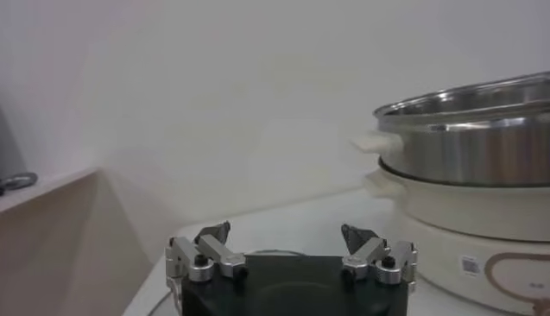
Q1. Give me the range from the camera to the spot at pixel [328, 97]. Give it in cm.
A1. I'd say 66.9cm.

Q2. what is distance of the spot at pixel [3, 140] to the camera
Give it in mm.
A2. I'd estimate 710mm.

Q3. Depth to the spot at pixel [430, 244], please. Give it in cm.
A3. The depth is 34.2cm.

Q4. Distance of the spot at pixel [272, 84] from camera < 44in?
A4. Yep

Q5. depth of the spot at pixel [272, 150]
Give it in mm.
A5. The camera is 701mm from the spot at pixel [272, 150].

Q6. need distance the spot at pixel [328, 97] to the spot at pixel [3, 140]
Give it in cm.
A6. Around 81.6cm.

